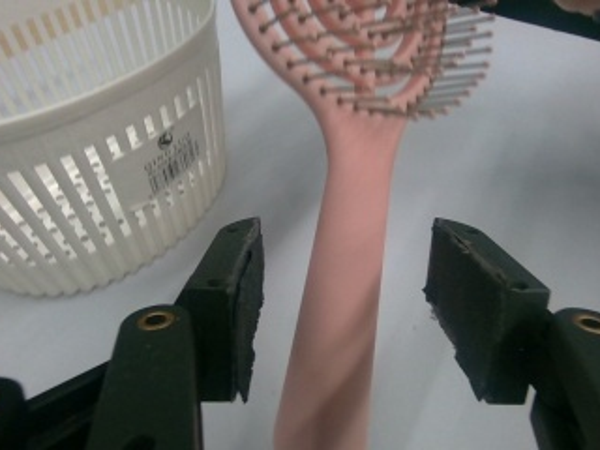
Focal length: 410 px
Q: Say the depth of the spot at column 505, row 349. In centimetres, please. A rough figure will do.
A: 7
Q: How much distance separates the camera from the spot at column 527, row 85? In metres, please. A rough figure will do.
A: 0.34
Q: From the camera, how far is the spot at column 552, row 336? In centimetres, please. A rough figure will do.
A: 6
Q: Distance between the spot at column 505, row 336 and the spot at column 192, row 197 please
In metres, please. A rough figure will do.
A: 0.17
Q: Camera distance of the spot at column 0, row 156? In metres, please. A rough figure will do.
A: 0.13
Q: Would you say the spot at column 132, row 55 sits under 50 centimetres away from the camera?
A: yes
